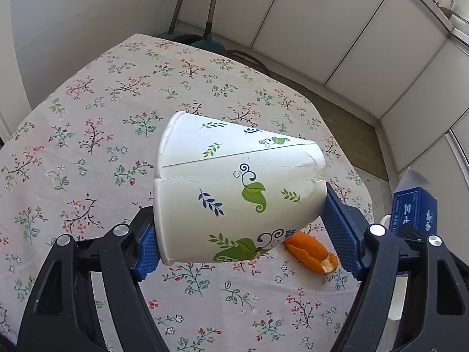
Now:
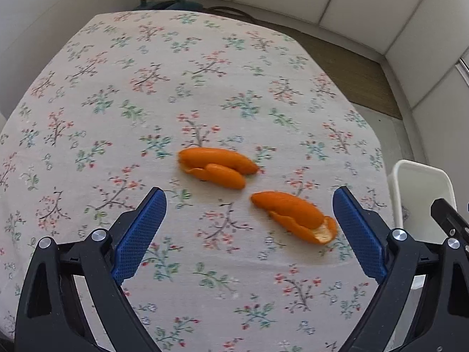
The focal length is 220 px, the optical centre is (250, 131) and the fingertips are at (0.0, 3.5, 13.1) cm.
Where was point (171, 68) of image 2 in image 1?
[212, 110]
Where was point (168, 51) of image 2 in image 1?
[209, 93]
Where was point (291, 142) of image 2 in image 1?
[304, 190]
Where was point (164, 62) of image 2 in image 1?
[205, 102]
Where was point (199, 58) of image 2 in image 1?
[236, 106]
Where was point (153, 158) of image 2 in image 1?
[191, 187]
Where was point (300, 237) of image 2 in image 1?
[308, 267]
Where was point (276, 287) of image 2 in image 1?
[287, 306]
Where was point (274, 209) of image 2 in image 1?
[291, 243]
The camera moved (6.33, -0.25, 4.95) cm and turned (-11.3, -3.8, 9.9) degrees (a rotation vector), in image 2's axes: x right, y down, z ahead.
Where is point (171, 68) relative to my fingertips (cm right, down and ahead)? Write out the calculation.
Match in image 1: (212, 110)
Lens distortion: too large to triangulate
Depth: about 29.2 cm
Right of the camera: about -11.3 cm
Down from the camera: about -9.0 cm
Offset = (right, down, depth) - fingertips = (-11.3, -9.0, 29.2) - (0.0, 3.5, 13.1) = (-11.3, -12.5, 16.1) cm
Would the fingertips close on that exact spot? no
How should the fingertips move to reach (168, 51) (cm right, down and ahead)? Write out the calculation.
Match in image 1: (209, 93)
Lens distortion: too large to triangulate
Depth: about 30.6 cm
Right of the camera: about -12.7 cm
Down from the camera: about -12.2 cm
Offset = (right, down, depth) - fingertips = (-12.7, -12.2, 30.6) - (0.0, 3.5, 13.1) = (-12.7, -15.7, 17.5) cm
Would the fingertips close on that exact spot? no
